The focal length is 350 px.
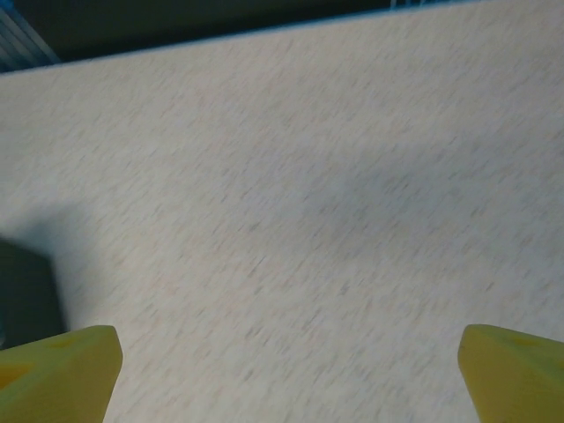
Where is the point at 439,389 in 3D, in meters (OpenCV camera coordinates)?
(0.111, 0.125, 0.243)

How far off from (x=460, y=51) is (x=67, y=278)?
1.581ft

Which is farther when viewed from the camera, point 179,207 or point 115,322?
point 179,207

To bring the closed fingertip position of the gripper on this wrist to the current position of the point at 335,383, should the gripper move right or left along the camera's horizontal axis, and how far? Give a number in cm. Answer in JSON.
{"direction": "right", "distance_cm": 3.8}

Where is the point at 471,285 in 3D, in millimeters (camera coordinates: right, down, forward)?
(149, 55, 270)

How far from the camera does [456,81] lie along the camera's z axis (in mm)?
361

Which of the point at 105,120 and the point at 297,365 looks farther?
the point at 105,120

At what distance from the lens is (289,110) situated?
38.6 centimetres

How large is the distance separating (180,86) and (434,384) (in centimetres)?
42.1

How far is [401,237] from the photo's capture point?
11.73 inches

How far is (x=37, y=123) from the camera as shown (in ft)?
1.511

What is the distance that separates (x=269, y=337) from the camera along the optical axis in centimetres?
28.2

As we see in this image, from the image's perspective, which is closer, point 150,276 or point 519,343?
point 519,343

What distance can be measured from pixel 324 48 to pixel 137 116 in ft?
0.808

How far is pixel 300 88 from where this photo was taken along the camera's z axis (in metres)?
0.398

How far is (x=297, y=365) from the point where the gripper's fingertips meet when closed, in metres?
0.194

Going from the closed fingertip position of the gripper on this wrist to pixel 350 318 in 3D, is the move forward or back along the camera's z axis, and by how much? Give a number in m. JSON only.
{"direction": "forward", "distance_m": 0.183}

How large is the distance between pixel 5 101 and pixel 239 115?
37.0cm

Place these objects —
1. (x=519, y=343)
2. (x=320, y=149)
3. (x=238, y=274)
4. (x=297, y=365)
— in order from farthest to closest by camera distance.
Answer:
(x=320, y=149), (x=238, y=274), (x=297, y=365), (x=519, y=343)

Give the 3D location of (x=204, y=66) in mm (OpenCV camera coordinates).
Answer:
(-102, -194, 448)

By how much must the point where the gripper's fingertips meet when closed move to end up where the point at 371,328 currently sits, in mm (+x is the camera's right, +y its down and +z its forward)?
(68, 54, 177)

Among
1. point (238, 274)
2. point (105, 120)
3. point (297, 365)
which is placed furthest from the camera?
point (105, 120)

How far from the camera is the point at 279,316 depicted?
288mm

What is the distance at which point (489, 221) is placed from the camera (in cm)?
29.0

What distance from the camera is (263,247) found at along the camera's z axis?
31.8cm

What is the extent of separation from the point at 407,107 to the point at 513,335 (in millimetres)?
320

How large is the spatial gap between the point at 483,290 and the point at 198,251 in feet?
0.806
